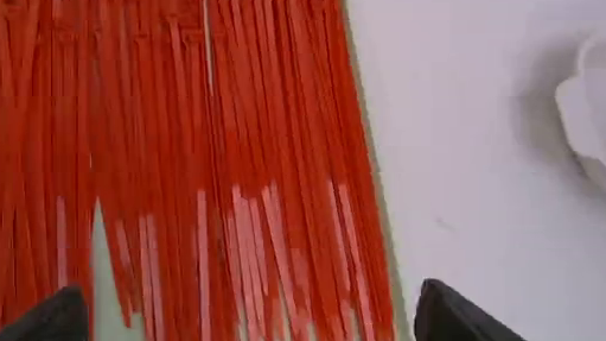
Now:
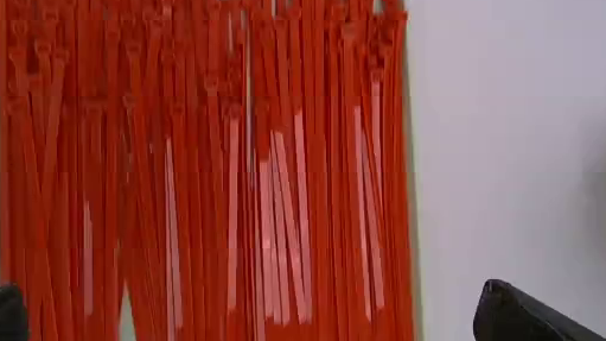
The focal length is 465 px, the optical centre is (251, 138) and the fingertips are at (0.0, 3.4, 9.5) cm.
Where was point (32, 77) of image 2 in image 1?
[10, 7]
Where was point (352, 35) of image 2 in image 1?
out of view
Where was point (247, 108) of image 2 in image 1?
[206, 36]
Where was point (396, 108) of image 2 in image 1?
[339, 29]
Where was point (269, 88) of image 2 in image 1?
[224, 18]
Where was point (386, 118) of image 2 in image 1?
[330, 37]
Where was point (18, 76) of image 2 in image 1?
out of view
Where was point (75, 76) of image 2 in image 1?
[49, 11]
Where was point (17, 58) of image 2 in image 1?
out of view
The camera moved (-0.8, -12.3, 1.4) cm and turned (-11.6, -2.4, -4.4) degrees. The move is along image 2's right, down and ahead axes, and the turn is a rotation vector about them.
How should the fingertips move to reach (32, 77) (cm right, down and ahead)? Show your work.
Match in image 1: (10, 7)
Lens distortion: small
With the camera's turn undone = (10, 7) rotated by (11.6, 2.4, 4.4) degrees = (30, -117)
Disparity in y = -117 - 77 = -194 px
Pixels from centre = -117 - 138 = -255 px
Depth = (focal length · move down - pixels from centre · move ahead) / disparity = (465 · (-12.3) - (-255) · 1.4) / (-194) = (-5719.5 - (-357)) / (-194) = -5362.5 / (-194) = 27.6 cm
Right of the camera = (x - centre x) · depth / focal length = (32 - 251) · 27.6 / 465 = -13.0 cm
Down from the camera = (y - centre y) · depth / focal length = (77 - 138) · 27.6 / 465 = -3.6 cm
Offset = (right, down, depth) - fingertips = (-13.0, -3.6, 27.6) - (0.0, 3.4, 9.5) = (-13.0, -7.0, 18.1) cm
Would closing now pinch that exact spot? no
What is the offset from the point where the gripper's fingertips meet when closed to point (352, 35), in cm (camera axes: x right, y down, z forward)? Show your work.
Match in image 1: out of view, so can't triangulate
Depth by eye ≈ 30.8 cm
Right of the camera = (x - centre x) · depth / focal length = (352 - 251) · 30.8 / 465 = 6.7 cm
Down from the camera = (y - centre y) · depth / focal length = (35 - 138) · 30.8 / 465 = -6.8 cm
Offset = (right, down, depth) - fingertips = (6.7, -6.8, 30.8) - (0.0, 3.4, 9.5) = (6.7, -10.2, 21.3) cm
Would closing now pinch that exact spot? no
